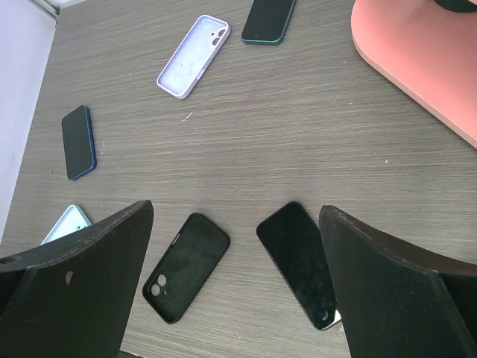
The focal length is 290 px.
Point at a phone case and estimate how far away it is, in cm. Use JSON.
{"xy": [209, 33], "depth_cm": 50.7}
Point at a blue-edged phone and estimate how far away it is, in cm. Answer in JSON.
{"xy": [78, 142], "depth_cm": 57.0}
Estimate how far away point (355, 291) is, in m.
0.105
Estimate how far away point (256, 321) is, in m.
0.368
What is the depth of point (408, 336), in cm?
7.3
